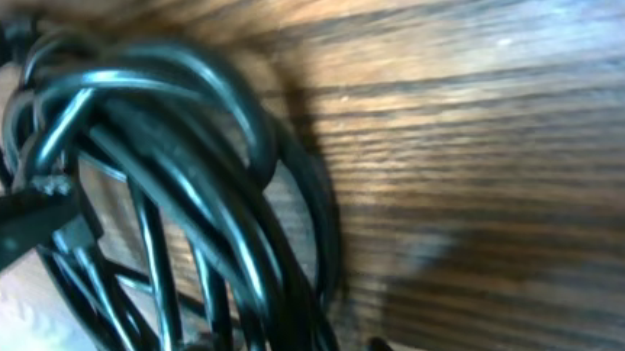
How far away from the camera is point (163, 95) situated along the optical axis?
0.289ft

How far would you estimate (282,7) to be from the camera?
0.270ft

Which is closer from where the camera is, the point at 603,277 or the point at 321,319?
the point at 603,277

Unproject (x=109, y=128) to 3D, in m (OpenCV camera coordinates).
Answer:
(-0.041, -0.010, 0.094)

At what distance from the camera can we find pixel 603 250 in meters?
0.066

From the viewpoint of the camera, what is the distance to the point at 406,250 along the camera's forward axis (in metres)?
0.088

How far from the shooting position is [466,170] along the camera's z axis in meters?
0.074

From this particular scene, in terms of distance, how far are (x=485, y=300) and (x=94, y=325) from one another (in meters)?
0.133

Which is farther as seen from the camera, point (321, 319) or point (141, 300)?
point (141, 300)

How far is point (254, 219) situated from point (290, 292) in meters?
0.016

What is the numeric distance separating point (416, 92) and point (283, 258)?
0.125ft

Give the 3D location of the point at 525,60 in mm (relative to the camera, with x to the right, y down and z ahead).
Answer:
(28, -15, 62)

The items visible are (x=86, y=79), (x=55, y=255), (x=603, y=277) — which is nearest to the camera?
(x=603, y=277)

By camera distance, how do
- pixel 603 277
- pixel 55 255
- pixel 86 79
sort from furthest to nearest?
1. pixel 55 255
2. pixel 86 79
3. pixel 603 277

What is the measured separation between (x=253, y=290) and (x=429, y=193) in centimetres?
3.6

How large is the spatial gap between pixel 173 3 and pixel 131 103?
0.025 meters

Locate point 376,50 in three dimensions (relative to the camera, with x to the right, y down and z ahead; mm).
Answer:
(10, -20, 75)

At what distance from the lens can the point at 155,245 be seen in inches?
4.44

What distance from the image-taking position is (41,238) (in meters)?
0.102

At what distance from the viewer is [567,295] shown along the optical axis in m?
0.072

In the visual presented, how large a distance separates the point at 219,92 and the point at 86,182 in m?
0.102

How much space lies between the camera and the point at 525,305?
0.078 m

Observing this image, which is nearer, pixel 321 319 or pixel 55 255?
pixel 321 319
